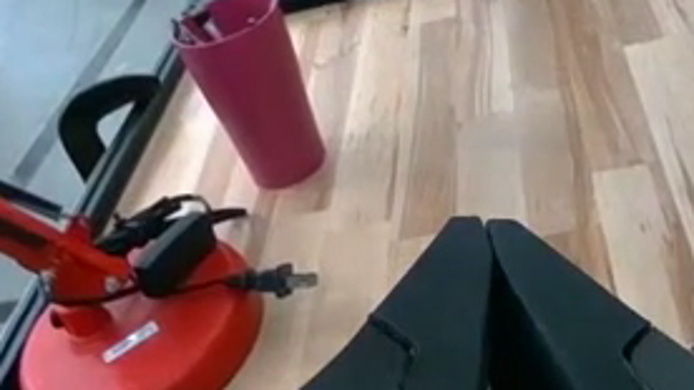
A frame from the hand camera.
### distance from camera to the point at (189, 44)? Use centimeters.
55.7 cm

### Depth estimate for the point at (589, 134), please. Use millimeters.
542 mm

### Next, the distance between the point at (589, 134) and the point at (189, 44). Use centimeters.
27.8 cm

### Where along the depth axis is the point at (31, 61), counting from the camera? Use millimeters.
3195 mm

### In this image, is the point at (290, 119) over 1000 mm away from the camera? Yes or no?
No

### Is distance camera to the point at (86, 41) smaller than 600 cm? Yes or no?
Yes

